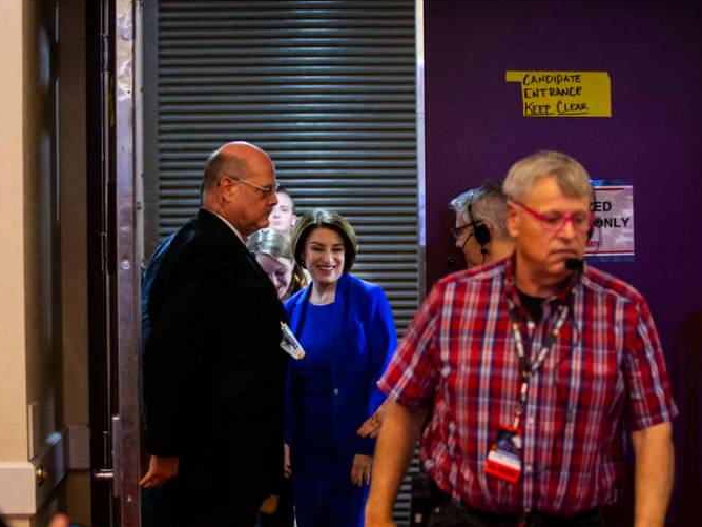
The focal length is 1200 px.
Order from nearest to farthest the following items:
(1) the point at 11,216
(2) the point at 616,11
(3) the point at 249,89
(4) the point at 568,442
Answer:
(4) the point at 568,442 < (1) the point at 11,216 < (2) the point at 616,11 < (3) the point at 249,89

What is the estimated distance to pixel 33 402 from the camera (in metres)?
3.75

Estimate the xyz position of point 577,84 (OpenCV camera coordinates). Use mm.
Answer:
(813, -641, 4293)

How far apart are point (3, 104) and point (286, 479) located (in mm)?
1775

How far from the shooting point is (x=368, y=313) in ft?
14.8

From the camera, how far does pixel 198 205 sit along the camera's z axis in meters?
6.61

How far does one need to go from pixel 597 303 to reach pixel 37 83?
2085 millimetres

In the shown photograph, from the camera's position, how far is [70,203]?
4.33 meters

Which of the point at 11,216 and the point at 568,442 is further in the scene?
the point at 11,216

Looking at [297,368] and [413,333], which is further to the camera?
[297,368]

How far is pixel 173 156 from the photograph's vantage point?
21.5 feet

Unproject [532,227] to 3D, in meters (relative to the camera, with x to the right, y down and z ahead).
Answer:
(0.41, -0.08, 2.69)

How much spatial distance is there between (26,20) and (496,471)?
2100mm

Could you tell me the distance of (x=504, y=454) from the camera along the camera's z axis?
2626mm

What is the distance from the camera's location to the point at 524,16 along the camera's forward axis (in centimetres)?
429

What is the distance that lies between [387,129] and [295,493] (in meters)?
2.72

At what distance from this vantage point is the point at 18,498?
363cm

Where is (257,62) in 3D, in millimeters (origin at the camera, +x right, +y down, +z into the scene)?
(-504, -1089, 6551)

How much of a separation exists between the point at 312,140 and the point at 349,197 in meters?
0.37

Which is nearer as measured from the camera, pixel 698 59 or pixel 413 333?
pixel 413 333

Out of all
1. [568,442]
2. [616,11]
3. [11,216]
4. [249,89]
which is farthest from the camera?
[249,89]

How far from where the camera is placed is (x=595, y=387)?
2.64m

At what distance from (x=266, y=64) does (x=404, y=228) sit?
1.17 meters
